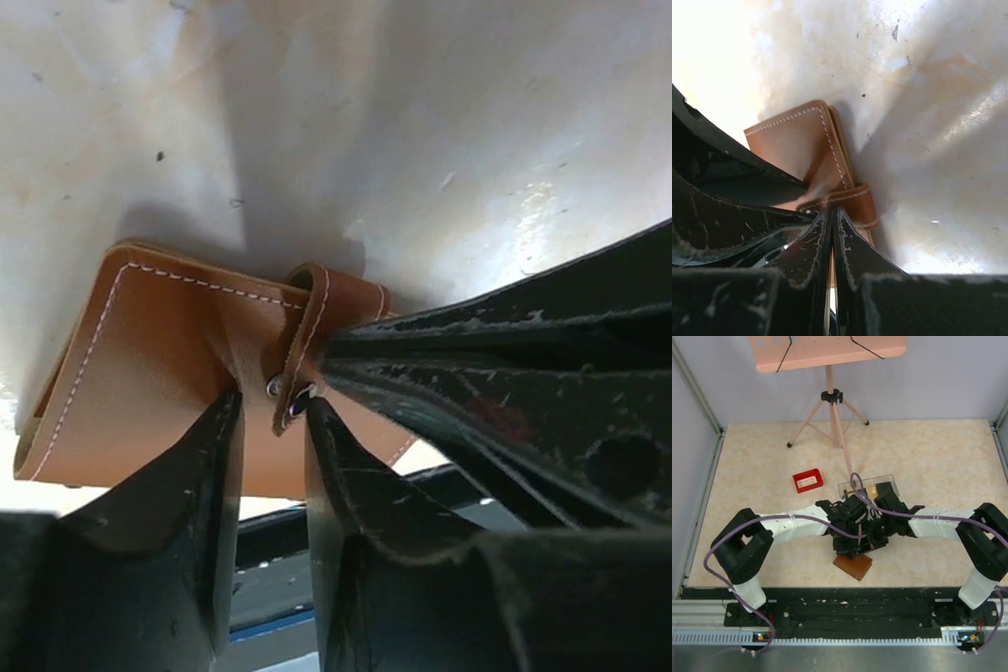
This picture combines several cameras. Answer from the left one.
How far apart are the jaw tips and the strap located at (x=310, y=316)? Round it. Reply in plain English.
The fingertips are 3 centimeters from the strap located at (x=310, y=316).
